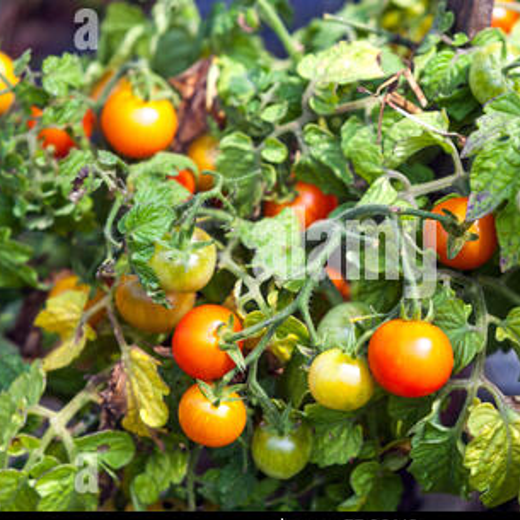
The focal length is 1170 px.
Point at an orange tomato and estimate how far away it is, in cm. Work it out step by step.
Location: (410, 357)
Endpoints: (369, 345), (452, 369)
Span in pixels = √((452 − 369)² + (369 − 345)²) = 86 px
True span ≈ 3.3 cm
Depth = focal length × true span ÷ span in pixels = 1170 × 3.3 ÷ 86 = 44.9 cm
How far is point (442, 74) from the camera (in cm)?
50.5
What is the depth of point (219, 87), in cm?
57.2
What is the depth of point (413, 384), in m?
0.448
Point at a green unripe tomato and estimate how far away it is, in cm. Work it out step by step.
Location: (184, 265)
Endpoints: (157, 275), (215, 253)
Span in pixels = √((215 − 157)² + (275 − 253)²) = 62 px
True span ≈ 2.5 cm
Depth = focal length × true span ÷ span in pixels = 1170 × 2.5 ÷ 62 = 47.2 cm
